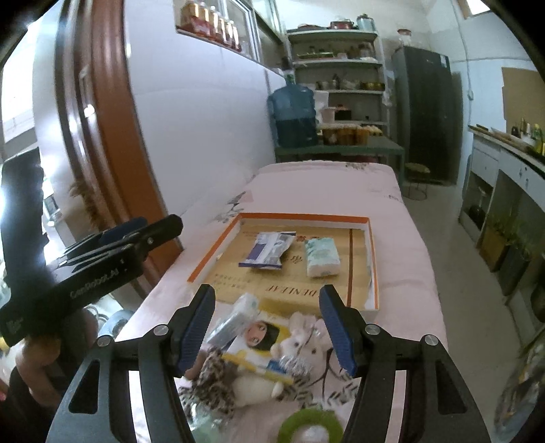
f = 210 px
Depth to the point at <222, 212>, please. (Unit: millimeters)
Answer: Roughly 596mm.
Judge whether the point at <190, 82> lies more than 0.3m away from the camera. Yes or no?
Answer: Yes.
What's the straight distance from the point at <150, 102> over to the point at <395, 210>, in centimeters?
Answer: Roughly 63.2cm.
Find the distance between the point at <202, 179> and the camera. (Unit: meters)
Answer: Roughly 0.541m.
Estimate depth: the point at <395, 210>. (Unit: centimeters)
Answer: Roughly 46.9cm.
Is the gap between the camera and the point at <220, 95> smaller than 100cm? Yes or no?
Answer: Yes.
